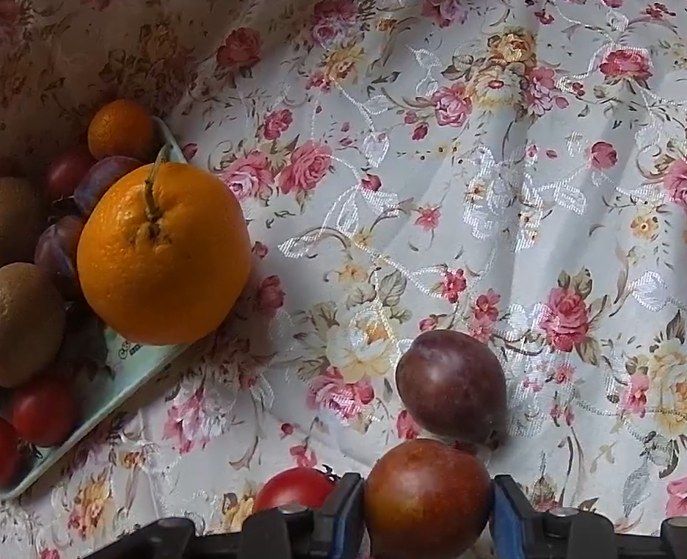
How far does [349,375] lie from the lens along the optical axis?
0.663ft

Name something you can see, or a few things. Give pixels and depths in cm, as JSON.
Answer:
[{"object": "reddish-brown plum", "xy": [426, 504], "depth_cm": 11.2}, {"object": "purple plum", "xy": [451, 390], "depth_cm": 16.4}, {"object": "red tomato", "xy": [293, 489], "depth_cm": 16.6}]

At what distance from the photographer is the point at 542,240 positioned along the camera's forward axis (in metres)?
0.200

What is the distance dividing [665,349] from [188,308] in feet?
0.547

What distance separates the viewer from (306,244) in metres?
0.230

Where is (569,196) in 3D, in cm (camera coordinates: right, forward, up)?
(8.8, 20.3, 3.5)

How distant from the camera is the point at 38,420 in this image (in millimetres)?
210

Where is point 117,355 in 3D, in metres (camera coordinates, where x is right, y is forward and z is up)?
(-0.105, 0.237, -0.031)

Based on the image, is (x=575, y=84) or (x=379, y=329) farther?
(x=575, y=84)

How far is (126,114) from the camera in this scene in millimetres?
252

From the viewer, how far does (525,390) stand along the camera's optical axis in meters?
0.180

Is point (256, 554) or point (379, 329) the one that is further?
point (379, 329)

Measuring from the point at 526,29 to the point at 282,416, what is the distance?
213 millimetres

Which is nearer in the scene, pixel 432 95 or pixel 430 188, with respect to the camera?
pixel 430 188

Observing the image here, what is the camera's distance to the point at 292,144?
25.2 centimetres

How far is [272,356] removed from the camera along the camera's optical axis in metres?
0.209

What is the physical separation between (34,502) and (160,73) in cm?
22.5

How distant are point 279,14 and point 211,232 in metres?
0.145
